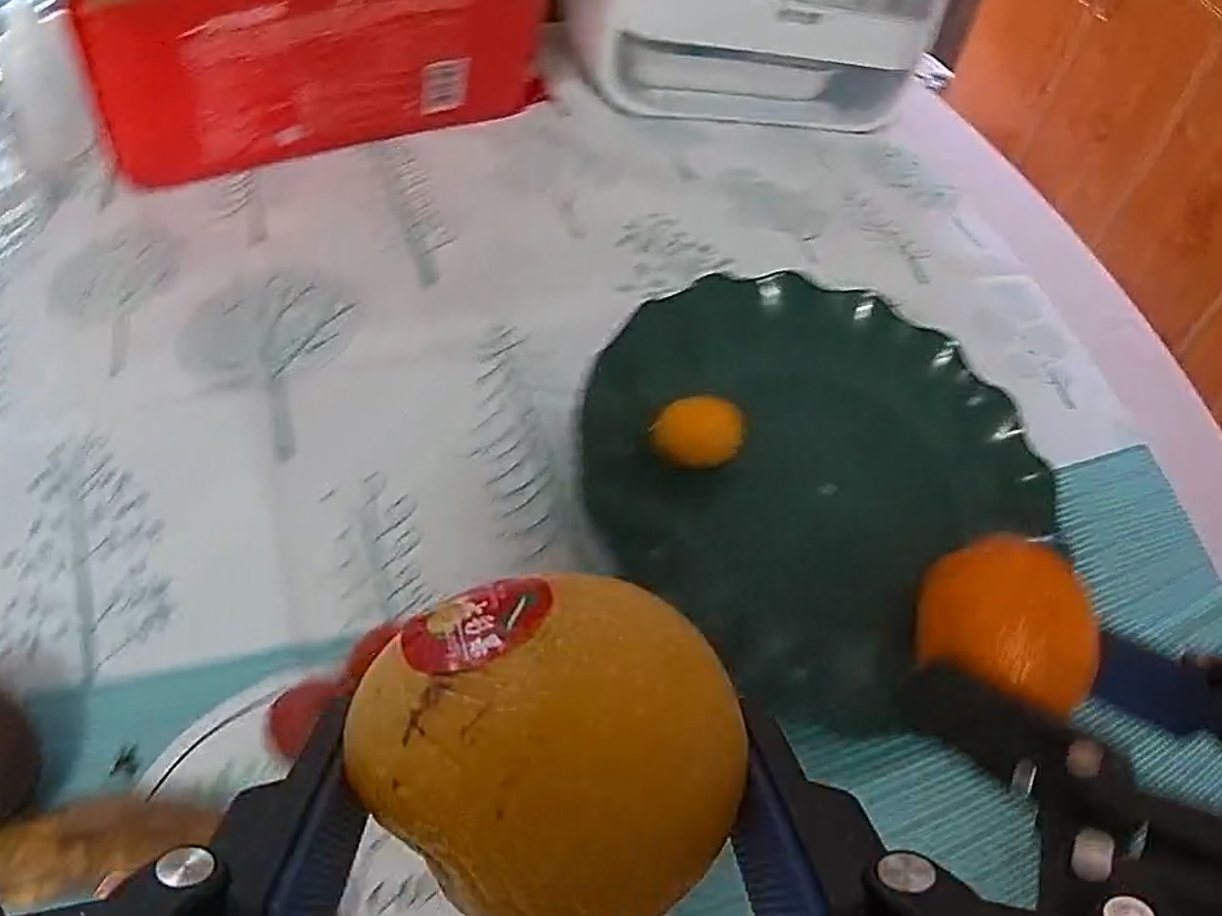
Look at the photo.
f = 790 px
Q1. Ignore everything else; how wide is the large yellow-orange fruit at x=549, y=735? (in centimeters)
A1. To fit around the large yellow-orange fruit at x=549, y=735, the fingers should spread 4.5 cm.

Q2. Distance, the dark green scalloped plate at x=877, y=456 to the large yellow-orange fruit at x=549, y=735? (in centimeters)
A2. Measured in 3D, the distance from the dark green scalloped plate at x=877, y=456 to the large yellow-orange fruit at x=549, y=735 is 31.7 cm.

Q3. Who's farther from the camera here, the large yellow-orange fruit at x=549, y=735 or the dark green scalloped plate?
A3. In this photo, of the large yellow-orange fruit at x=549, y=735 and the dark green scalloped plate, the more distant one is the dark green scalloped plate.

